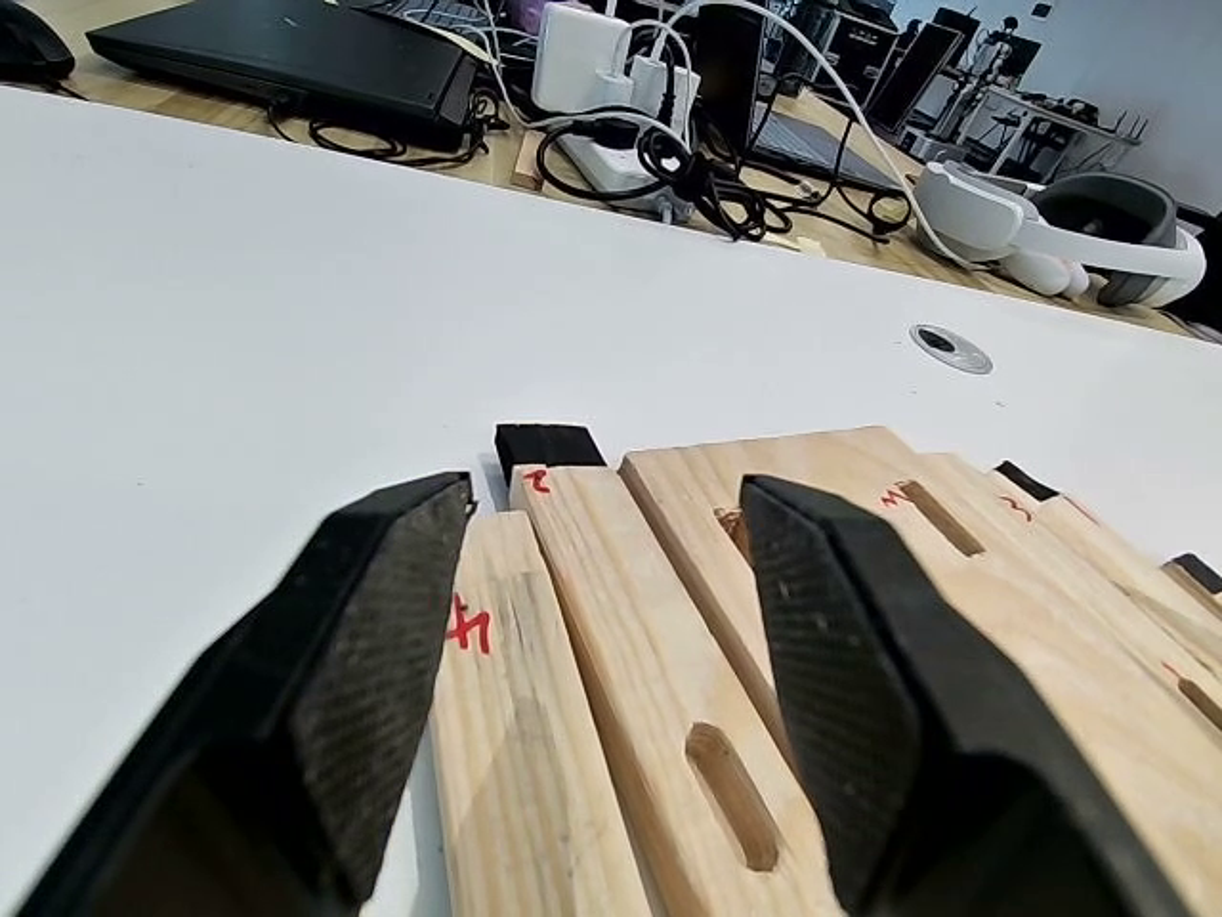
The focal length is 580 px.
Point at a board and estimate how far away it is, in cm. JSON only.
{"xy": [531, 822], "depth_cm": 11.5}
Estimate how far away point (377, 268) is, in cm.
28.9
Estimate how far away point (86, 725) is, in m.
0.124
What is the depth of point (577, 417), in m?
0.247
